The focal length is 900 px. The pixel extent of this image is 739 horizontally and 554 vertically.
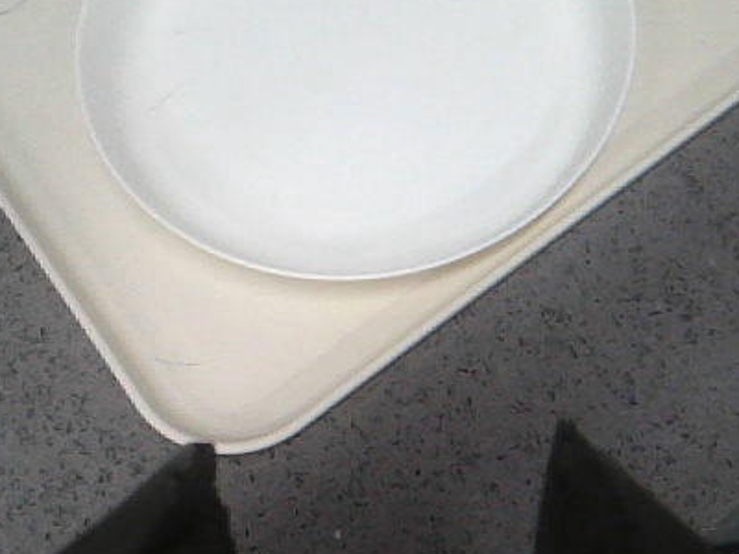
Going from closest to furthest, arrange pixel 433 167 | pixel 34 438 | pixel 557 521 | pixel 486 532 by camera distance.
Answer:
pixel 557 521 → pixel 486 532 → pixel 34 438 → pixel 433 167

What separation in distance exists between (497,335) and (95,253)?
133 millimetres

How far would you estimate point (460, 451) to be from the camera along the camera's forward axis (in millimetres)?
267

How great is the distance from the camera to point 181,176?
305mm

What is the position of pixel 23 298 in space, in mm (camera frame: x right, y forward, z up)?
(-112, 297, -7)

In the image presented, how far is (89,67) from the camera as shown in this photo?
0.309 m

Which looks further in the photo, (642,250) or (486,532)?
(642,250)

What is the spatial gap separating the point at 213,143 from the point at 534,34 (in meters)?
0.117

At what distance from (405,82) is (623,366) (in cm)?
12.2

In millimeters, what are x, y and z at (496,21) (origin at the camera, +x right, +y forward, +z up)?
(45, 321, 90)

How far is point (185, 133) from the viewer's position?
313 millimetres

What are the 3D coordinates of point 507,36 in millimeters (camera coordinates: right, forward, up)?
(48, 318, 84)

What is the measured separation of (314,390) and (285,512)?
1.45 inches

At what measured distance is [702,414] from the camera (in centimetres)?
26.6

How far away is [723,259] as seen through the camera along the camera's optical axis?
284mm

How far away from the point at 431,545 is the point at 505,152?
129mm

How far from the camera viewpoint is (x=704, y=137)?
301 millimetres

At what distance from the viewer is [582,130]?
0.295 m

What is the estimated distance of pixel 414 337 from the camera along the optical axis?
0.898 ft

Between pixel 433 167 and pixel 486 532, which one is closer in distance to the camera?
pixel 486 532

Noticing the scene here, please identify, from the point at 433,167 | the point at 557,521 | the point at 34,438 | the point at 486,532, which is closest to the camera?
the point at 557,521

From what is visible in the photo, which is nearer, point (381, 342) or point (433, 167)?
point (381, 342)

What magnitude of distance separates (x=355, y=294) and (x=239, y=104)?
8.2 centimetres
